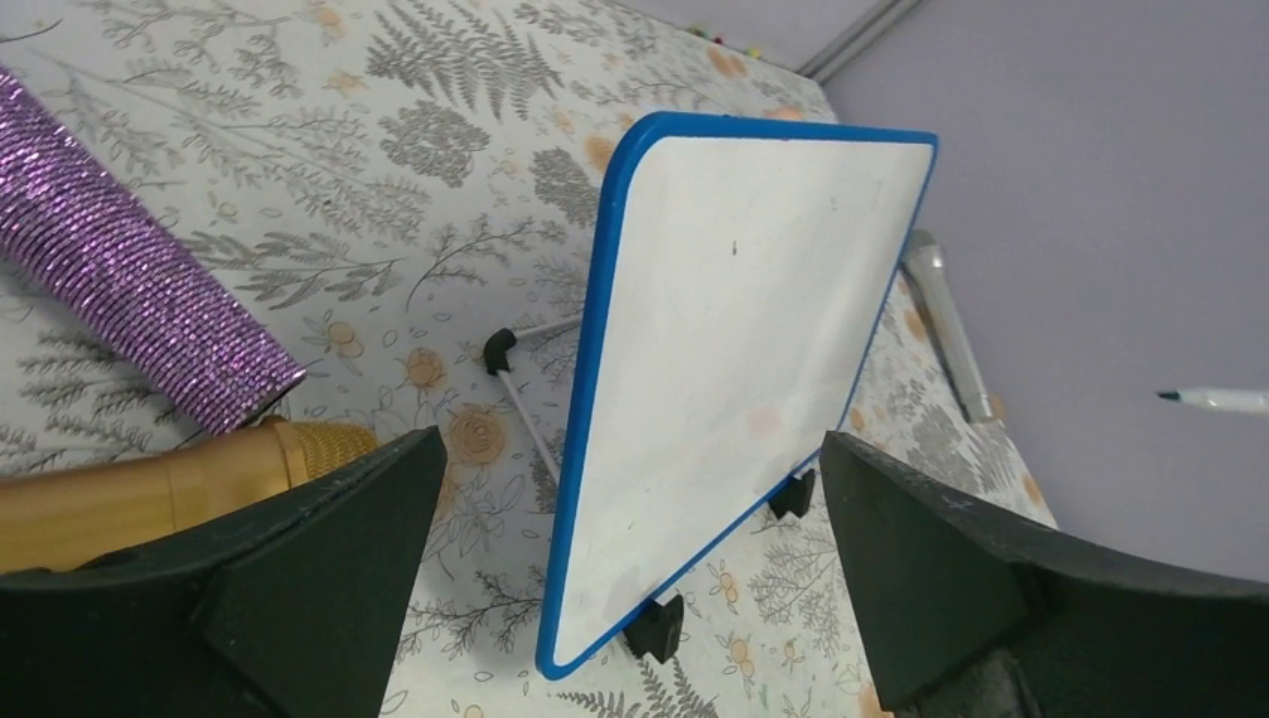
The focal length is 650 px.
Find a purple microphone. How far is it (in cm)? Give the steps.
Pixel: (86, 240)
Endpoints: (68, 306), (154, 220)
Size in the image = √((154 − 68)² + (306 − 220)²) = 122 px
Actual size ≈ 3.6 cm
Depth = focal length × actual size ÷ size in the image = 650 × 3.6 ÷ 122 = 19.2 cm
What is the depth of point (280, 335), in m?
0.258
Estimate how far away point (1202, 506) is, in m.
0.687
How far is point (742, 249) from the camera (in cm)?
22.8
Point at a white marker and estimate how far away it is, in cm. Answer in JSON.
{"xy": [1223, 400], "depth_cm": 24.0}
